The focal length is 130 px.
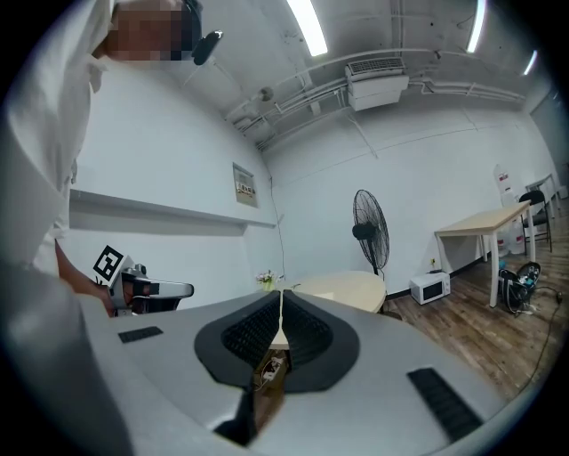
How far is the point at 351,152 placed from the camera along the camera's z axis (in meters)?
1.863

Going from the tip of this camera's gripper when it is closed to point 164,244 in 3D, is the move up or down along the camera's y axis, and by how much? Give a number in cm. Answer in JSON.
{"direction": "down", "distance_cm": 8.0}

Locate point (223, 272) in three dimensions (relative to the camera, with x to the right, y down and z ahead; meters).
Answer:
(-0.601, 0.442, 1.203)

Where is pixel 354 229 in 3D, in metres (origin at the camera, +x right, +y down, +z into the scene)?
(0.716, 0.031, 1.322)

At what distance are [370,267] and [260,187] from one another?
2011mm

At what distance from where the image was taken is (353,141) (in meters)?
1.852

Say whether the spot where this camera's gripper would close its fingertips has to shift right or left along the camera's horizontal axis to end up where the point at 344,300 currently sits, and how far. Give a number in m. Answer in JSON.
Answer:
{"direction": "right", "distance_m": 0.284}

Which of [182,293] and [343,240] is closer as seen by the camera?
[182,293]

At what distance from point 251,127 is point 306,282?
7.871ft

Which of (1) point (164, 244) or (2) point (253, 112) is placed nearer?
(1) point (164, 244)

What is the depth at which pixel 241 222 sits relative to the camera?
154.1 centimetres

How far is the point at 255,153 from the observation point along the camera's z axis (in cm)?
221.9

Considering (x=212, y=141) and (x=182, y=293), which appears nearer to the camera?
(x=182, y=293)

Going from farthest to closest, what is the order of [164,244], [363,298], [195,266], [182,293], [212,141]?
1. [212,141]
2. [195,266]
3. [164,244]
4. [363,298]
5. [182,293]

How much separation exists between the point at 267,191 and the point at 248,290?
153.9cm

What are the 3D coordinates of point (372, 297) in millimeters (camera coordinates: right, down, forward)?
(384, 315, 494)

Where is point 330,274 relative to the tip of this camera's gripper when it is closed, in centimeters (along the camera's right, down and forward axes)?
(40.3, 37.8, 102.7)

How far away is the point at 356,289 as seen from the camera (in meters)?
0.639

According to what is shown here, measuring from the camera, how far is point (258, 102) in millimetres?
1575

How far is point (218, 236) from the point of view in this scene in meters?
1.271

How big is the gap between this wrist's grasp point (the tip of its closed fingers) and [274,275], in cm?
103.8

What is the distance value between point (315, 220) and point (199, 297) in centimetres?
174.9

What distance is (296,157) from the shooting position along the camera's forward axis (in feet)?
7.311

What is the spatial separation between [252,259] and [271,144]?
7.090ft

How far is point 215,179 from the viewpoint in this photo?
1237 mm

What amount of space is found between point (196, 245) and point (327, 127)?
2623 mm

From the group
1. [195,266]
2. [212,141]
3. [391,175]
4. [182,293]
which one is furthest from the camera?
[391,175]
